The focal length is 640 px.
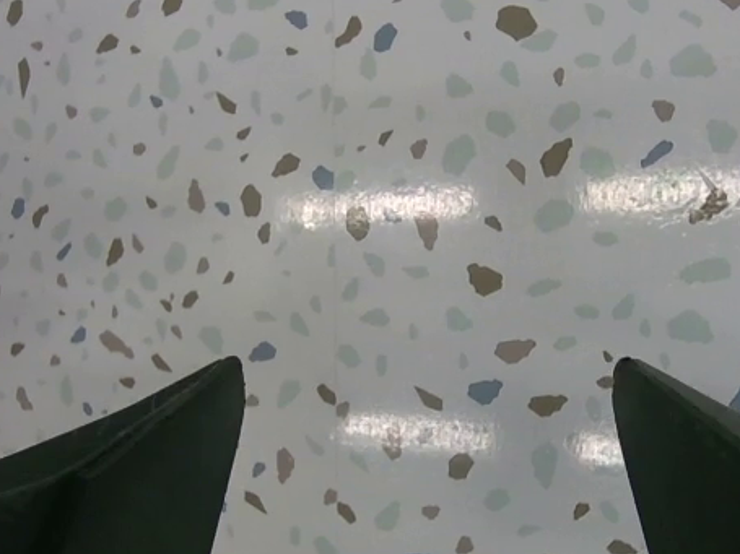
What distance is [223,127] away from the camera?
0.39 meters

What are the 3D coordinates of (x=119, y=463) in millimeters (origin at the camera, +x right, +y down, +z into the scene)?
(-35, 27, 93)

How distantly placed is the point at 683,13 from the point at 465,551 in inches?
11.04

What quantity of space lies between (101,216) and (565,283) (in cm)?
30.2

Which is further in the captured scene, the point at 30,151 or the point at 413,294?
the point at 30,151

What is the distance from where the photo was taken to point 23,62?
0.47 metres

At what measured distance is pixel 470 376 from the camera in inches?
12.69

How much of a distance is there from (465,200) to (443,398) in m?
0.10

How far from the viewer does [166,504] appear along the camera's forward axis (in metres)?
0.11

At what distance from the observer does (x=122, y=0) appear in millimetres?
424

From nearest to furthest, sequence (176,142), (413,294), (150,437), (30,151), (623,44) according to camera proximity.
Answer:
(150,437) → (623,44) → (413,294) → (176,142) → (30,151)

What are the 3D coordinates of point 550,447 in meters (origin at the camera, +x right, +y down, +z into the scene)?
(0.089, 0.084, 0.304)

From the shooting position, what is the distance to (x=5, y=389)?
1.574ft

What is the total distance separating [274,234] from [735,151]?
242 millimetres

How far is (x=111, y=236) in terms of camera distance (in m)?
0.43

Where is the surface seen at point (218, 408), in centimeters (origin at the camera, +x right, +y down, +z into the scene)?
(-3.0, 2.7, 13.2)

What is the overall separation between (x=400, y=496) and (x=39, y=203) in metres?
0.32

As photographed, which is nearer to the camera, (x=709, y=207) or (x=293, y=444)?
(x=709, y=207)

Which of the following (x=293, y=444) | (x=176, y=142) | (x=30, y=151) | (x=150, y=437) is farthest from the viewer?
(x=30, y=151)

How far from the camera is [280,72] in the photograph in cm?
37.2

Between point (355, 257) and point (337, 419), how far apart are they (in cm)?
9.1

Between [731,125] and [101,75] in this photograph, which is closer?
[731,125]

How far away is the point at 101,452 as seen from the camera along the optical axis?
0.299ft
